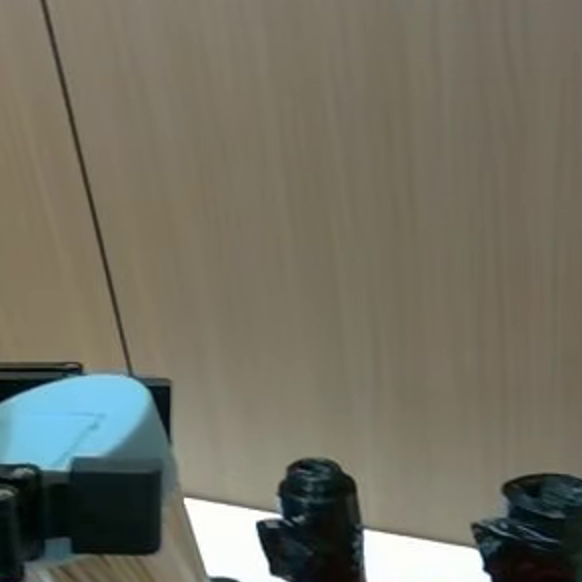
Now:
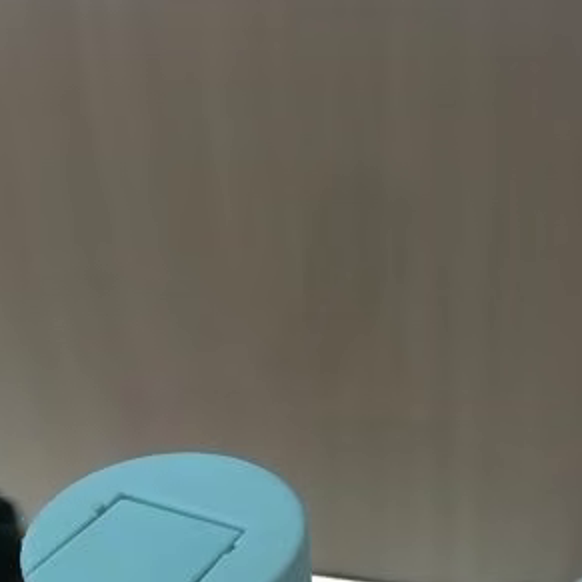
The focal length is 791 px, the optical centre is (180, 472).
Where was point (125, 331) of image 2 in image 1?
[421, 322]
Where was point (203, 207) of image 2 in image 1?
[519, 203]
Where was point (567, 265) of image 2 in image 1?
out of view
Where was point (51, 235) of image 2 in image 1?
[356, 231]
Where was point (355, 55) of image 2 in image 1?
out of view
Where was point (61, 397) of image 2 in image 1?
[347, 384]
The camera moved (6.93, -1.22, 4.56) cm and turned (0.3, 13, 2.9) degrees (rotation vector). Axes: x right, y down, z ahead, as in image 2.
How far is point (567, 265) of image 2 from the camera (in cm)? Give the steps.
In image 1: out of view, so can't triangulate
Depth by eye ≈ 38.0 cm
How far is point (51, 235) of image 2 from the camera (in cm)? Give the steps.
In image 1: (356, 231)
Lens distortion: small
Without the rotation = (356, 231) rotated by (-0.3, -13, -2.9) degrees = (162, 237)
Parallax in x = 162 - 51 = 111 px
Pixels from centre = 162 - 180 = -18 px
Depth = (focal length × move right - pixels from centre × move ahead) / parallax = (791 × 6.93 - (-18) × 4.56) / 111 = (5481.63 - (-82.08)) / 111 = 5563.71 / 111 = 50.1 cm
